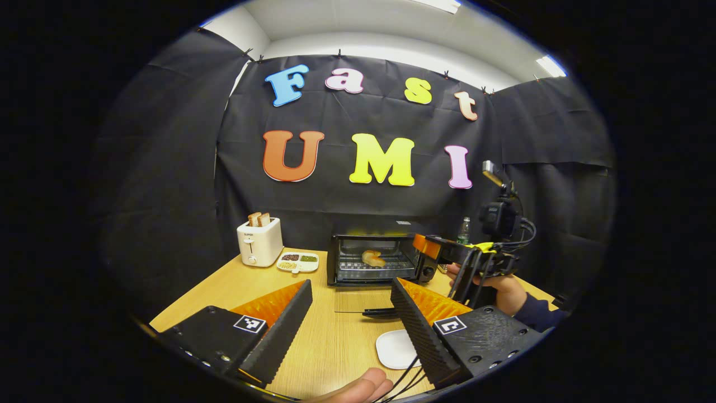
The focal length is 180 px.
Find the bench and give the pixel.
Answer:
(324,346)

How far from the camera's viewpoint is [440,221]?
2.835 ft

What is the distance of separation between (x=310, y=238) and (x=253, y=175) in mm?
435

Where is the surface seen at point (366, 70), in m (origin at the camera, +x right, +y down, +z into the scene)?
(0.061, -0.900, 0.771)

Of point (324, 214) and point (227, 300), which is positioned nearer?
point (227, 300)

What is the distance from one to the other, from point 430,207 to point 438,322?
86.6cm

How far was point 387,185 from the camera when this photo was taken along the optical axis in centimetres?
85.4

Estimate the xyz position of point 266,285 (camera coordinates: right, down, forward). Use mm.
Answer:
(-255, 259, 414)

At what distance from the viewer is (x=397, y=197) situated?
86.0 centimetres

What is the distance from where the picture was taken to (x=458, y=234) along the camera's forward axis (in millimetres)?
674

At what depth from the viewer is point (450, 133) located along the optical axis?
86.0 centimetres

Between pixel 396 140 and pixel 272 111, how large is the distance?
0.670 metres

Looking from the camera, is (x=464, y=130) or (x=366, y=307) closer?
(x=366, y=307)

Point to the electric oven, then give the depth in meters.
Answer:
[376,258], 0.498 meters

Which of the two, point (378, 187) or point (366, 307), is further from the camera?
point (378, 187)

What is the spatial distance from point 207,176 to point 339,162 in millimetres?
650

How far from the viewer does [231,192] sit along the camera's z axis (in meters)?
0.717

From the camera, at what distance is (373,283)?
1.527ft

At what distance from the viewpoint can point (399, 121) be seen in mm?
842

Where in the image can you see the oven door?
(373, 309)
